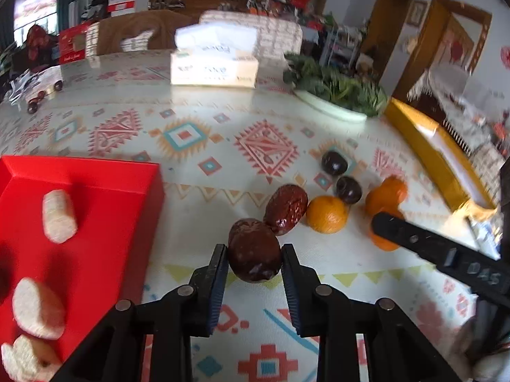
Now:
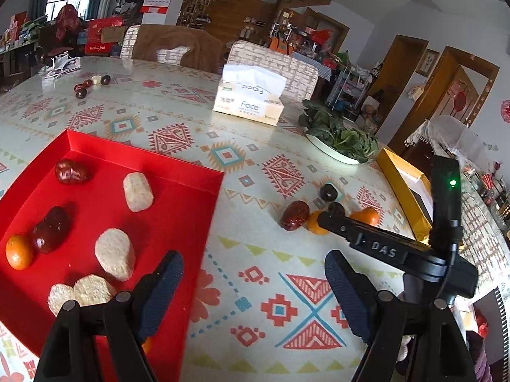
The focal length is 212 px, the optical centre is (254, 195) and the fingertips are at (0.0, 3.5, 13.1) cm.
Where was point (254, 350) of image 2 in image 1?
out of view
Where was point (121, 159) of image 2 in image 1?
[49, 175]
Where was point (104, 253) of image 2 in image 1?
[21, 314]
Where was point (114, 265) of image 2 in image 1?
[31, 327]
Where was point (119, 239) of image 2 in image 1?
[29, 294]
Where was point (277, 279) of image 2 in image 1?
[263, 320]
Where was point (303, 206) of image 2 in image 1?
[296, 194]
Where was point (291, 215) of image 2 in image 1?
[278, 212]
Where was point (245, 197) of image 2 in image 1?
[207, 192]
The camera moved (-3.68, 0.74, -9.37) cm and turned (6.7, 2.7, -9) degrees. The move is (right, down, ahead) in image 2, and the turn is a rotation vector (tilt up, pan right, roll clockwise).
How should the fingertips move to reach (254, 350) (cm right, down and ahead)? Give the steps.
In image 1: out of view, so can't triangulate
Depth by eye ≈ 14.3 cm
Right of the camera ≈ 0.0 cm
Down from the camera ≈ 13.1 cm
Offset = (right, down, depth) - fingertips = (0.0, 13.1, 14.3) - (0.0, 3.5, 13.1) = (0.0, 9.6, 1.2) cm
Would the fingertips close on that exact spot? no
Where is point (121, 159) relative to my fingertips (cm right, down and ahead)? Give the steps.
In image 1: (49, 175)
Lens distortion: too large to triangulate
Depth by eye ≈ 21.9 cm
Right of the camera ≈ -16.3 cm
Down from the camera ≈ -4.4 cm
Offset = (right, down, depth) - fingertips = (-16.3, -4.4, 21.9) - (0.0, 3.5, 13.1) = (-16.3, -7.9, 8.8) cm
Would the fingertips close on that exact spot? no
